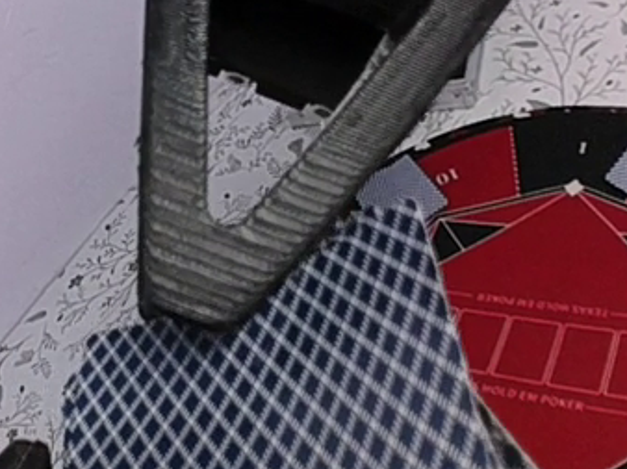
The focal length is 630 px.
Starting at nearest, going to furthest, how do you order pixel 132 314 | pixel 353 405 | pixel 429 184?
pixel 353 405
pixel 429 184
pixel 132 314

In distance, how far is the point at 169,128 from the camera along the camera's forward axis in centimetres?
9.0

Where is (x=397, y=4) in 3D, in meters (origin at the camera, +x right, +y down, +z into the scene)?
(0.015, -0.039, 0.102)

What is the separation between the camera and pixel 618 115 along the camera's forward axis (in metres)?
0.496

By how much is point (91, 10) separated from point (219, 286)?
2.176 ft

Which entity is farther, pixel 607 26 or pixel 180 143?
pixel 607 26

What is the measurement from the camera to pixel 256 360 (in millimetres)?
89

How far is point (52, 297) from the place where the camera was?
631mm

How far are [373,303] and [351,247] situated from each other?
11 mm

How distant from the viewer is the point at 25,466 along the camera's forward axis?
3.28 inches

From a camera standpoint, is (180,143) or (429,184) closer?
(180,143)

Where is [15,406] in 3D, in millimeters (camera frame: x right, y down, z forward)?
(-270, 169, 532)

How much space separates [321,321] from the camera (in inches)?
3.48

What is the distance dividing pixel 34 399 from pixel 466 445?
1.800 ft

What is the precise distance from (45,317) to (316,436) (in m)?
0.599

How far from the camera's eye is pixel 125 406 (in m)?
0.092

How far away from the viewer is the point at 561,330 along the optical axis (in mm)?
392

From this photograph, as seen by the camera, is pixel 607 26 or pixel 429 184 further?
pixel 607 26

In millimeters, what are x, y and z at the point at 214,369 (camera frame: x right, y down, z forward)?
(-14, 20, 91)

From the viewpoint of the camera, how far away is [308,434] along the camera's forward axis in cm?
7.9

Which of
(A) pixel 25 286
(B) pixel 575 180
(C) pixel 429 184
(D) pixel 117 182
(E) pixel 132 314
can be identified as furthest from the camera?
(D) pixel 117 182

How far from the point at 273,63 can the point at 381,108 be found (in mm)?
37

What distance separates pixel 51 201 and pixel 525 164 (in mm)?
481
